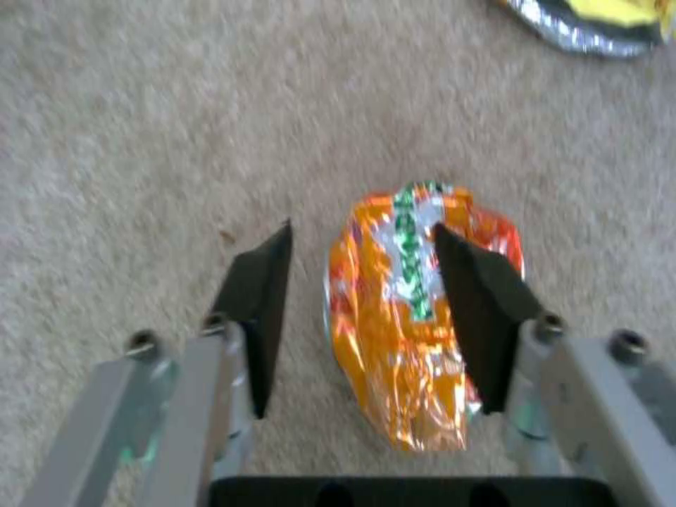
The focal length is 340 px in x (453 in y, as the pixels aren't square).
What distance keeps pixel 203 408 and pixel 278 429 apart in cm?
12.9

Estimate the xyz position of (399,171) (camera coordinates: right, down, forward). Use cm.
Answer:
(3.4, -3.5, 19.7)

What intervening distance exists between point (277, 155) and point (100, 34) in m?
0.139

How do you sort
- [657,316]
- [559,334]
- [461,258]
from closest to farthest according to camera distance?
1. [559,334]
2. [461,258]
3. [657,316]

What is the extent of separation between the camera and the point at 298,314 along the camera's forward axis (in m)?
0.189

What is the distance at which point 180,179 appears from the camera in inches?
8.00

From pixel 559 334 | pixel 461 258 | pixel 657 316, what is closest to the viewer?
pixel 559 334

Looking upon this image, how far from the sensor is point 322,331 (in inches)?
7.37

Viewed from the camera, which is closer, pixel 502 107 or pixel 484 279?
pixel 484 279

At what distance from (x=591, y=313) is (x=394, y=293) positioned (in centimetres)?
11.6

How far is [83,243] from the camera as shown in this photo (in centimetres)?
20.1

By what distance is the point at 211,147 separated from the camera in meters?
0.205

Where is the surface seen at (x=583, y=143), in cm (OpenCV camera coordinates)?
(13.7, -4.6, 19.3)

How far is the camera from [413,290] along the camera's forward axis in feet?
0.485

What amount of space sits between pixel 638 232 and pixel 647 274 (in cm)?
1.8

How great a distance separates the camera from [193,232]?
19.8cm

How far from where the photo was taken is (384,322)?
0.477 feet

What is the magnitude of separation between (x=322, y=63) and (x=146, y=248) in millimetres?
133

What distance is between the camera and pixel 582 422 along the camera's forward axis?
6.4 centimetres

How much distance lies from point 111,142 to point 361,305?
0.177 m

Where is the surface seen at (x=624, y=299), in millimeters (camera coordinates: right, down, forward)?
(151, 19, 181)

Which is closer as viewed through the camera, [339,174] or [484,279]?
[484,279]
